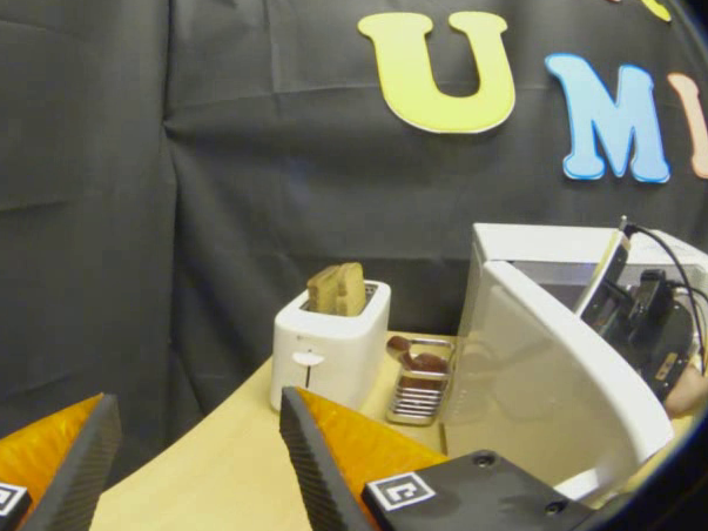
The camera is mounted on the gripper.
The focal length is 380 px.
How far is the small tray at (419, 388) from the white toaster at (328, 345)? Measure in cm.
16.3
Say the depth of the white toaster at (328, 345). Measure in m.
0.467
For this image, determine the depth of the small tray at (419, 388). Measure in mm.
513
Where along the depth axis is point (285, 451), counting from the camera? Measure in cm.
43.3
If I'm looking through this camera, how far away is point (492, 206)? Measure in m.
0.779
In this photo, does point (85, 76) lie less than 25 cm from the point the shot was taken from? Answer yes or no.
No
